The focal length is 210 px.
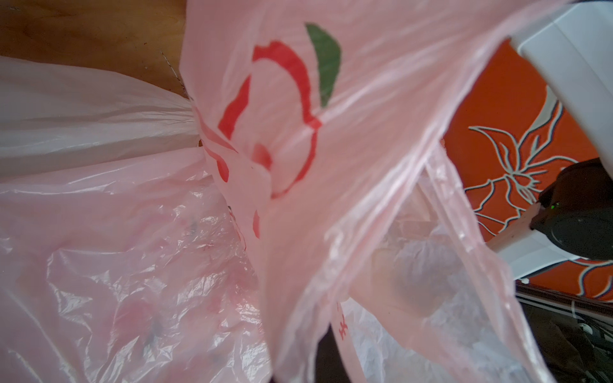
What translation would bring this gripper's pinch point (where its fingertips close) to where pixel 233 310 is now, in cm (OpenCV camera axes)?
(-10.2, 10.6, 19.0)

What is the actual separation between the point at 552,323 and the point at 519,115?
1.937ft

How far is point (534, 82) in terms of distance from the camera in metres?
0.488

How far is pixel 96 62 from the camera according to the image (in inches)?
9.88

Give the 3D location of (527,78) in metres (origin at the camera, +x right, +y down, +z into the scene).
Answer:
(0.502, -0.231, 0.494)

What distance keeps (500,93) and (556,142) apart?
0.161 metres

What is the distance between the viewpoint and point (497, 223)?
65.8cm

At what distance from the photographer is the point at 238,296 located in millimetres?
290

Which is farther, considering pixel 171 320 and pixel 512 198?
pixel 512 198

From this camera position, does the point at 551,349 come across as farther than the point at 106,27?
Yes

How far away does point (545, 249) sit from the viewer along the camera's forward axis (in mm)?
277

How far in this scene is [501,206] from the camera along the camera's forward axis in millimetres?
634

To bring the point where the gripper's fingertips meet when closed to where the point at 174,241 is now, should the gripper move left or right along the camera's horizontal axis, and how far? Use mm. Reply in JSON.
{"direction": "left", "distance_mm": 163}

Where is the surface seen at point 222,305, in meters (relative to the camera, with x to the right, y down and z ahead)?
(-0.115, 0.148, 0.281)

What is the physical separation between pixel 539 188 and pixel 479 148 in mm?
164

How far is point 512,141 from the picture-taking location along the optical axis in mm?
558

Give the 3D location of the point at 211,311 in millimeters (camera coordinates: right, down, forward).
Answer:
(-126, 151, 274)

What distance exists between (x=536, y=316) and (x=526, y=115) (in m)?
0.577

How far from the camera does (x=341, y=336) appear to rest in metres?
0.083

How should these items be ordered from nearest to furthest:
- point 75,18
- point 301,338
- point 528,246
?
point 301,338
point 75,18
point 528,246

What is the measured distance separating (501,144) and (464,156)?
0.304ft

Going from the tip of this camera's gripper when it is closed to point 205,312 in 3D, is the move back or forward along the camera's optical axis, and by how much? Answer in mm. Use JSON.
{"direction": "forward", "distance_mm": 175}

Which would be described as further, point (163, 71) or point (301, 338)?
point (163, 71)

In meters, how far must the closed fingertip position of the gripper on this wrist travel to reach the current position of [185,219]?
0.229

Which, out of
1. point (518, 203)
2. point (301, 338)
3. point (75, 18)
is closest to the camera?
point (301, 338)

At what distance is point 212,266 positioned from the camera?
28.3cm
